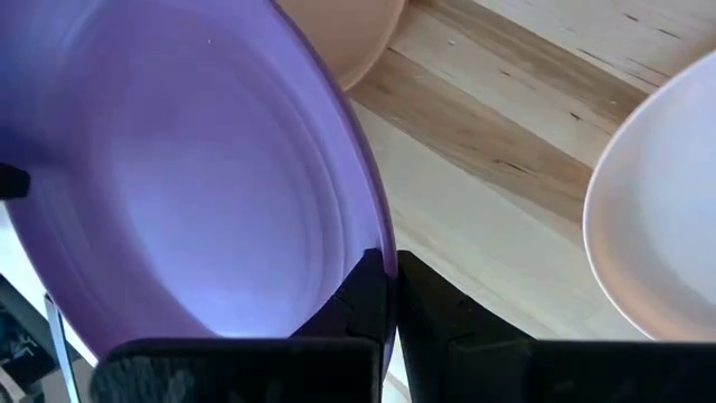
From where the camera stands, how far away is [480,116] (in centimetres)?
22.1

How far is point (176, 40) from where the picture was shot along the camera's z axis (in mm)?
124

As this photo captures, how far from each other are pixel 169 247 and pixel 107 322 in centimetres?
5.7

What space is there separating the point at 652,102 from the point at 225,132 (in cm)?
19.3

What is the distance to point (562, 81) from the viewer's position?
0.193 m

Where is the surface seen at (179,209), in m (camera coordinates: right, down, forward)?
(-0.081, 0.002, 0.162)

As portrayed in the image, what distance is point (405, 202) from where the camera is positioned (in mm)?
273

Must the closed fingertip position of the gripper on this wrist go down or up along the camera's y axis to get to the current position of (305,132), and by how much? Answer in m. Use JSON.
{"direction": "up", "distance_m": 0.041}

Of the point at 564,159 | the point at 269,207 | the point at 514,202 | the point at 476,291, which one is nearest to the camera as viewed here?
the point at 269,207

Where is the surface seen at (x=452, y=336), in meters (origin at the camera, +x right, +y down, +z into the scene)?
(0.015, 0.022, 0.060)

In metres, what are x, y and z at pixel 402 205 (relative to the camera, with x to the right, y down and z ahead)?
(0.032, 0.001, 0.275)

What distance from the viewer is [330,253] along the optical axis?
0.406 ft

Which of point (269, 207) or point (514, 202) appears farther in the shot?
point (514, 202)

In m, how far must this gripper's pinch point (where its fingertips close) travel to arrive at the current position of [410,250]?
0.182

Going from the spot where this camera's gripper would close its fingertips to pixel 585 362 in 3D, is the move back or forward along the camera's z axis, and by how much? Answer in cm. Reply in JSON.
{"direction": "back", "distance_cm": 7.4}

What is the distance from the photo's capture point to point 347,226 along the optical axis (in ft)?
0.374

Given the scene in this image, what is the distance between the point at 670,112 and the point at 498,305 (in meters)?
0.160

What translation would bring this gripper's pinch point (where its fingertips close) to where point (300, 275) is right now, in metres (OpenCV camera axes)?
(-0.033, 0.008, 0.027)

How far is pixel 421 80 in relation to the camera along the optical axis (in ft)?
0.754

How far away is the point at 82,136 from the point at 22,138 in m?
0.027

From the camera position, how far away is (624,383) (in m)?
0.036

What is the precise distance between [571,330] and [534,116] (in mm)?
151

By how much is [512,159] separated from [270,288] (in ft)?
0.532

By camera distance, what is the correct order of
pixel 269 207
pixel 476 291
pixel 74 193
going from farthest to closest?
pixel 476 291 → pixel 74 193 → pixel 269 207

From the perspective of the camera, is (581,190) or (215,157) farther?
(581,190)

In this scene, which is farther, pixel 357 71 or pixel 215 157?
pixel 357 71

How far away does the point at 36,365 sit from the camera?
7.749 feet
